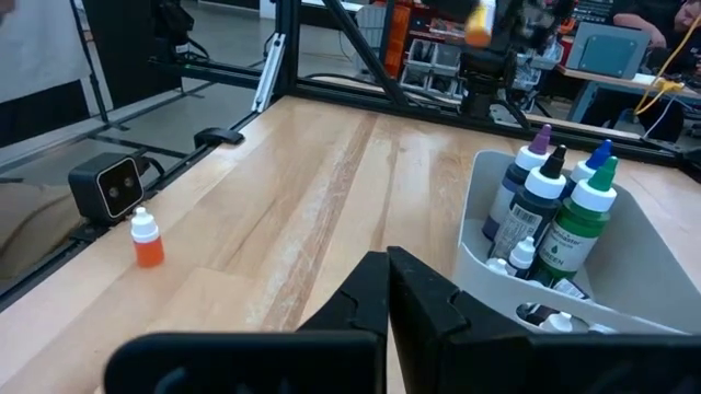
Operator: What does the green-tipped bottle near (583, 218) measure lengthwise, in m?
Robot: about 0.103 meters
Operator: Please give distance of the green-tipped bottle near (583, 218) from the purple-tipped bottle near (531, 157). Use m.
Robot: about 0.067 meters
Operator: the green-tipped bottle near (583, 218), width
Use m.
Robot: about 0.034 meters
